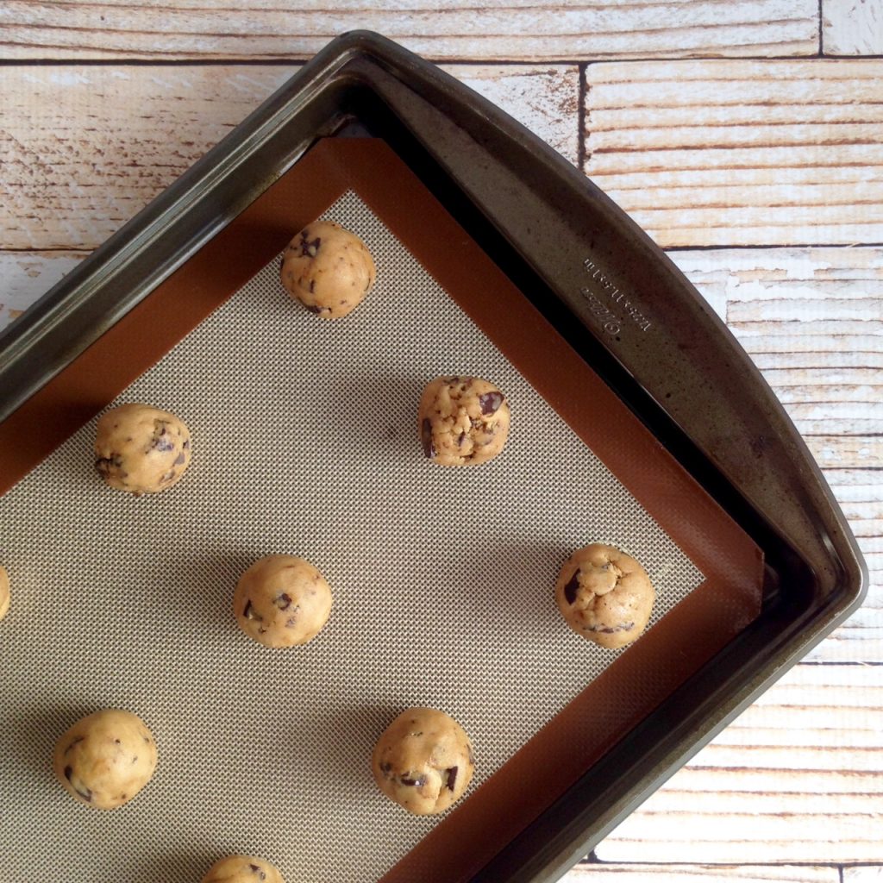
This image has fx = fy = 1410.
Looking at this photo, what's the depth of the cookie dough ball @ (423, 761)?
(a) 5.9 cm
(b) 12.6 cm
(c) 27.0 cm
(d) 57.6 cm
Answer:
d
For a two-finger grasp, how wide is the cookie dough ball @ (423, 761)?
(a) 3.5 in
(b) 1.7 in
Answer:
b
